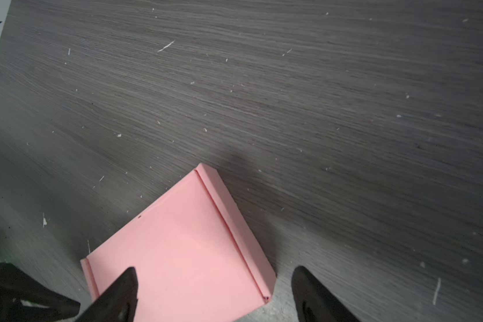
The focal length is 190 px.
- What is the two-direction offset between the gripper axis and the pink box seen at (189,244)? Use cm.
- 1.9 cm to the left, 3.2 cm down
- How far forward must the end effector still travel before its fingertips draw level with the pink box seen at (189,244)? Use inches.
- 1.9 in
